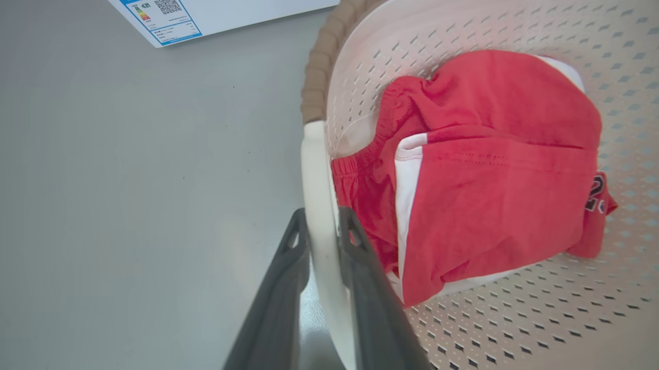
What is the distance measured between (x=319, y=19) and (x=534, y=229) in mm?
266

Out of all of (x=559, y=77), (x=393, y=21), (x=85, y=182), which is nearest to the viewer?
(x=393, y=21)

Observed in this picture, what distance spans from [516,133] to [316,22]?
8.30 inches

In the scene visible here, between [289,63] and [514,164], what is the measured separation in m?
0.215

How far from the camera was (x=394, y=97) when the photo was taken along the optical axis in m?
0.181

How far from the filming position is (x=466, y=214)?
6.66 inches

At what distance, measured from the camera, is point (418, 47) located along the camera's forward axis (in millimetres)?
156

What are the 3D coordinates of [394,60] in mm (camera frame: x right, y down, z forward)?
(44, -75, 161)

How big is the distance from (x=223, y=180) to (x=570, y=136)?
0.294 m

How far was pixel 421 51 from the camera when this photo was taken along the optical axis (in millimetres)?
162

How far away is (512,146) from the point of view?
15.8 cm

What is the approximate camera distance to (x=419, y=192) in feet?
0.590

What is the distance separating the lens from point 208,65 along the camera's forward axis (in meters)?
0.256

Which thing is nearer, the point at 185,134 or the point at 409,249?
the point at 409,249

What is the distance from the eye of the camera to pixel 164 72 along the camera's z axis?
0.833ft

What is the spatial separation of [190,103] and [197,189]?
8.9 centimetres

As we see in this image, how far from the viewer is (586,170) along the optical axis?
0.164m

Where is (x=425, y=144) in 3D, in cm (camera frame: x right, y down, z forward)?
(6.8, -2.2, 17.2)

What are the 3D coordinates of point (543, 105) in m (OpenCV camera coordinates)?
(0.157, -0.052, 0.175)

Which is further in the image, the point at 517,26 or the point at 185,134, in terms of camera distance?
the point at 185,134

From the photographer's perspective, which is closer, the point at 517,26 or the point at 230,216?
the point at 517,26

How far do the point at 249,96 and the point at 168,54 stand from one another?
9.4 centimetres

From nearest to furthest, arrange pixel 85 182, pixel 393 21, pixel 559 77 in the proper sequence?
pixel 393 21, pixel 559 77, pixel 85 182
